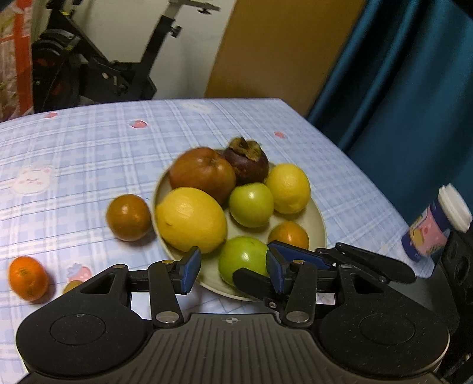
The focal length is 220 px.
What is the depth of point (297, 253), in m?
0.172
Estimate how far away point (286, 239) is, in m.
0.199
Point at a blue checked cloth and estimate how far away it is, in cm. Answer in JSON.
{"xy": [64, 163], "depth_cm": 21.7}
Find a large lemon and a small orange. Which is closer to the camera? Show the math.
Large lemon: pixel (191, 219), depth: about 16.5 cm
Small orange: pixel (288, 232), depth: about 20.2 cm
Depths: 16.5 < 20.2
Closer to the camera: large lemon
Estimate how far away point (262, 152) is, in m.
0.248
